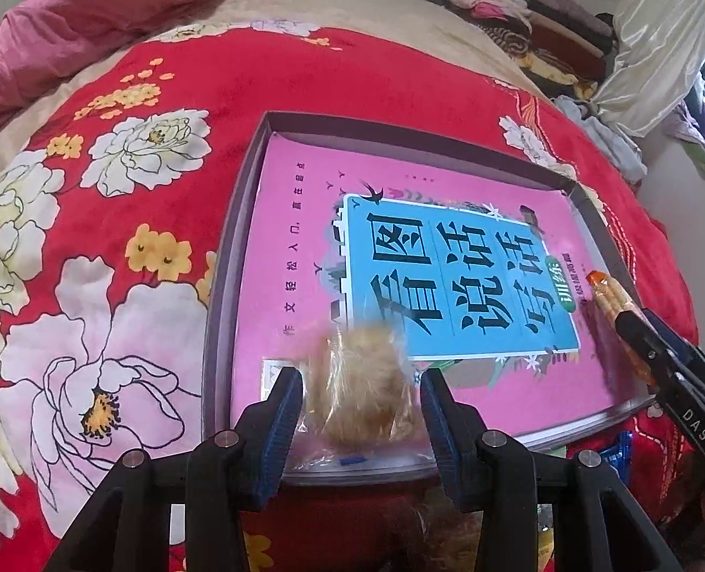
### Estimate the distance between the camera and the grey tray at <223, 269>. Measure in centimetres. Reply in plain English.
Depth: 14.0 cm.

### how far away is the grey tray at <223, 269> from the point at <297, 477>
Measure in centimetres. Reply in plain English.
They're about 9.3 cm apart.

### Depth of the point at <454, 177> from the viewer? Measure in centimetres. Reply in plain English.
Maybe 25.0 cm.

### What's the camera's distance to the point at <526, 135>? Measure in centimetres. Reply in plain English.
Estimated at 36.2 cm.

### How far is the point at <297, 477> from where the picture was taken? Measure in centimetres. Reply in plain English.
The camera is 10.3 cm from the point at <297, 477>.

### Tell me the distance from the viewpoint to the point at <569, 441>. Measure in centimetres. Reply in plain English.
The depth is 12.3 cm.

